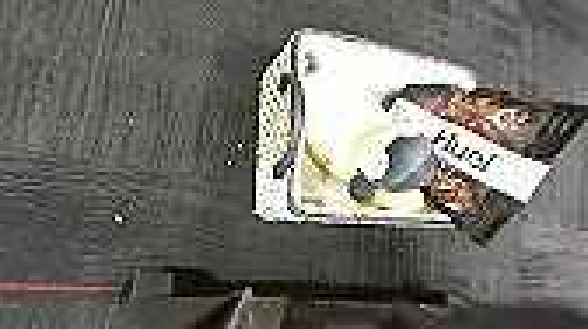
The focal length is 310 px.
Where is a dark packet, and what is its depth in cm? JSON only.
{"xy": [526, 127], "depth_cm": 48.3}
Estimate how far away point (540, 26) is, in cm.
99.5
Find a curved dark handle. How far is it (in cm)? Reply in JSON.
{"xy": [295, 113], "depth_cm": 39.6}
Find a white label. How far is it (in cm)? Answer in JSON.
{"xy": [495, 166], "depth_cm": 50.1}
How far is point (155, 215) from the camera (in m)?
0.523
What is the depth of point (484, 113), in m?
0.530
